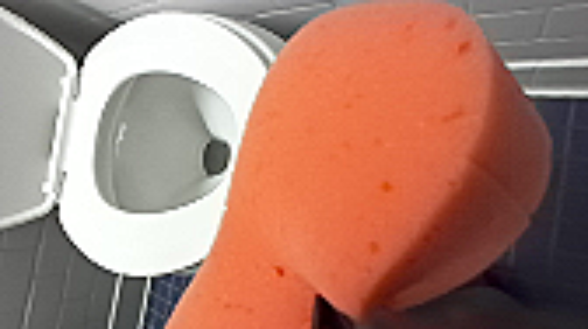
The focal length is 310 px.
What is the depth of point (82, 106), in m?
0.522
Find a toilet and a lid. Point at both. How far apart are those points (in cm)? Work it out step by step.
Toilet: pixel (120, 127), depth ~ 55.0 cm
Lid: pixel (36, 64), depth ~ 51.2 cm
Difference in the image plane ~ 15.9 cm
Depth difference = 55.0 - 51.2 = 3.8 cm
Total distance = sqrt(difference in the image plane**2 + depth difference**2) = sqrt(15.9**2 + 3.8**2) = 16.3 cm
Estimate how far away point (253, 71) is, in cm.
38.4
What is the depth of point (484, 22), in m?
0.465
